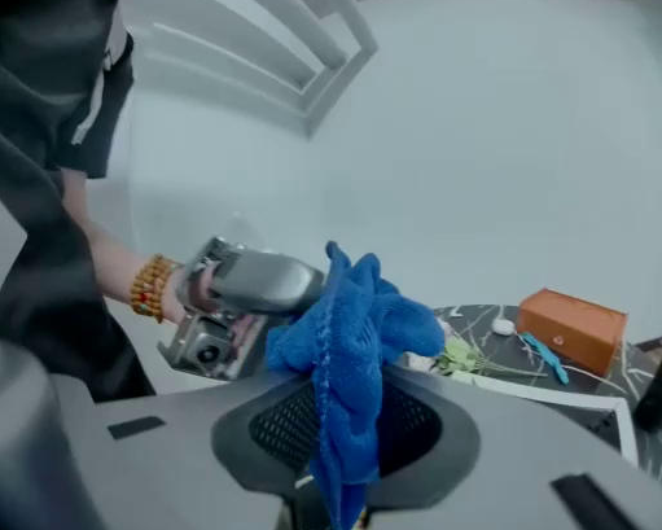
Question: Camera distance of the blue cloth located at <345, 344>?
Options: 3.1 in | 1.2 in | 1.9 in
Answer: 3.1 in

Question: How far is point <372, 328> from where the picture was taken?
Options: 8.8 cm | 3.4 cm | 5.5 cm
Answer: 8.8 cm

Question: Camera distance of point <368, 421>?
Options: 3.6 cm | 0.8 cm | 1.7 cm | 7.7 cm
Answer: 7.7 cm

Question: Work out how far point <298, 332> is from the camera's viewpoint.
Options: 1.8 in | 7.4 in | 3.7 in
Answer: 3.7 in

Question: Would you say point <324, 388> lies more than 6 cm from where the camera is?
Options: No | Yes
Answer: Yes

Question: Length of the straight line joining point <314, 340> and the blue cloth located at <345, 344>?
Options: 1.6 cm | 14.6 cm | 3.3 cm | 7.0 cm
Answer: 1.6 cm

